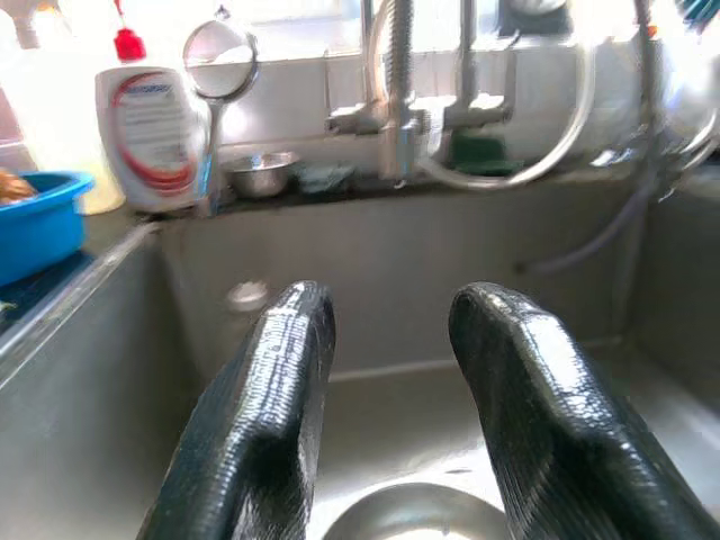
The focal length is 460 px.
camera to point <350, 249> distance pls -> 0.48 m
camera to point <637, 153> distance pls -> 0.36 m
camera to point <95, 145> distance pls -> 0.42 m
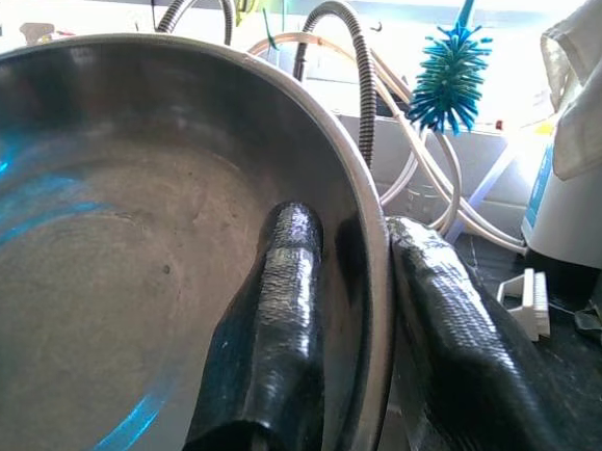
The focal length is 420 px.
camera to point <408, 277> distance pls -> 0.07 m
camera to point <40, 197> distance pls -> 0.16 m
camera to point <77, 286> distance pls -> 0.14 m
